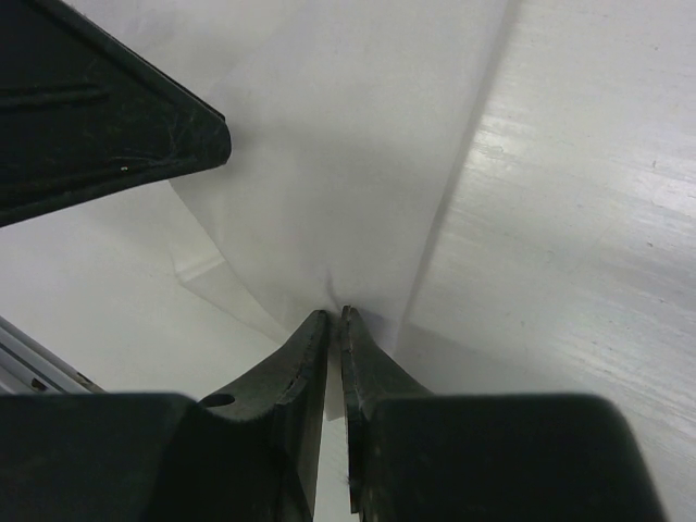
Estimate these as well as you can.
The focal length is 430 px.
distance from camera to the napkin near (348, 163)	6 inches
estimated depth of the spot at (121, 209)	8 inches
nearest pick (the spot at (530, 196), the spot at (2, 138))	The spot at (2, 138)
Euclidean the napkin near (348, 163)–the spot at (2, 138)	4 inches
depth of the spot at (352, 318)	5 inches
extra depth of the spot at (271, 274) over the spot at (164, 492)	6 inches
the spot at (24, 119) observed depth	4 inches
